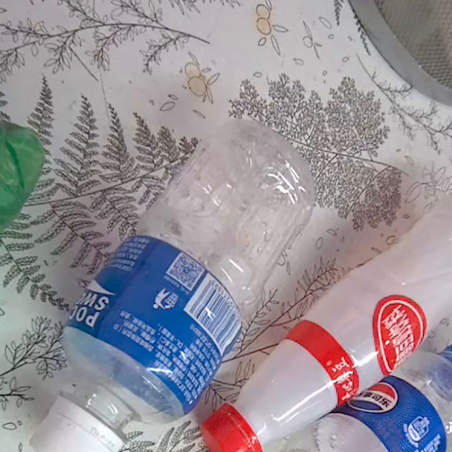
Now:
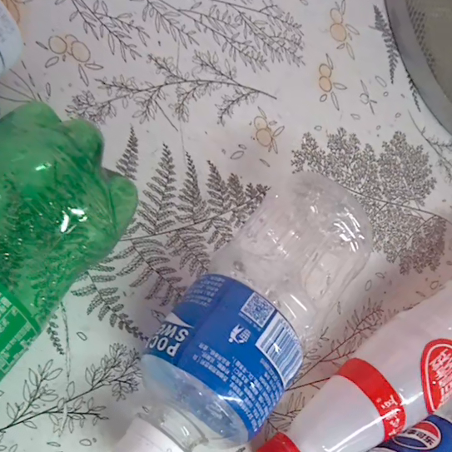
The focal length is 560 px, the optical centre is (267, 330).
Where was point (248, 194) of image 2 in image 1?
[182, 149]
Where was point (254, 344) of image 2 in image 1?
[182, 309]
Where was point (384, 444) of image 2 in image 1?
[338, 408]
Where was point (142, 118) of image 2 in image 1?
[55, 67]
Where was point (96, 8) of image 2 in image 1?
out of view
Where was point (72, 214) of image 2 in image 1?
out of view
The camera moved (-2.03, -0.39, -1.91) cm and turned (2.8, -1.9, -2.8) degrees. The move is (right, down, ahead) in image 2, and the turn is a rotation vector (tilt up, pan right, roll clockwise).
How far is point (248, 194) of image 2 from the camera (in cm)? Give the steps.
Same point in image 1: (182, 149)
Lens distortion: small, but non-square pixels can throw off triangulation
Depth: about 31.8 cm
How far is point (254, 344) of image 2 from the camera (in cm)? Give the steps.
Same point in image 1: (182, 309)
Lens distortion: small
With the camera's turn undone = (182, 309) rotated by (-2.8, 1.9, 2.8) degrees = (201, 333)
Parallax in x = 201 - 254 = -53 px
Pixels from centre = 201 - 267 = -66 px
Depth = (focal length * move right - pixels from centre * move ahead) / parallax = (560 * (-2.03) - (-66) * (-1.91)) / (-53) = (-1136.8 - 126.06) / (-53) = -1262.86 / (-53) = 23.8 cm
